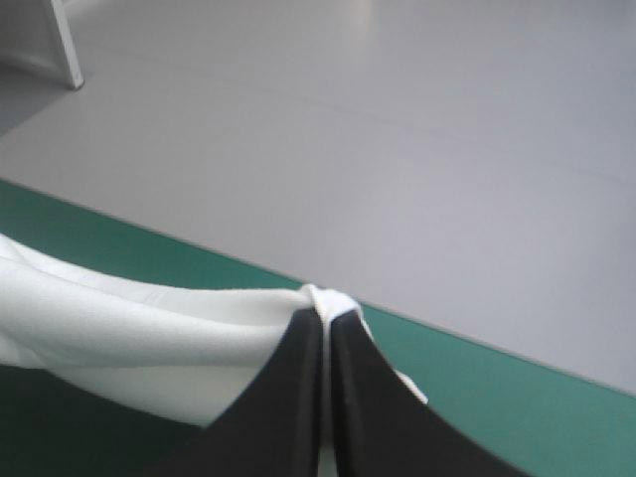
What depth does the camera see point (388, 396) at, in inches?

~3.2 in

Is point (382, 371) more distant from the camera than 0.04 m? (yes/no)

Yes

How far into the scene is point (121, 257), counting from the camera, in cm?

~59.1 cm

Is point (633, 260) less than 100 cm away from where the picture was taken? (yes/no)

Yes

